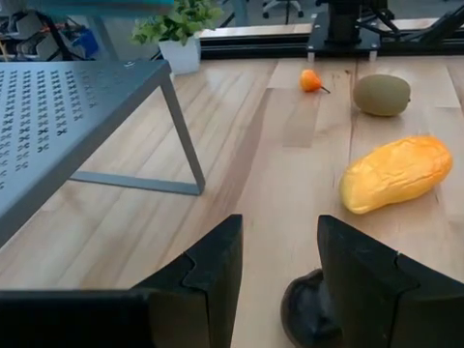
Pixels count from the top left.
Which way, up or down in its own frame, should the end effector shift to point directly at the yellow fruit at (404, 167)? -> You'd move down.
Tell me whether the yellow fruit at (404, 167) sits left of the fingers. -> No.
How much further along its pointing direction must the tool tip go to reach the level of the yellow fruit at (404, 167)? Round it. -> Something like 18 centimetres.
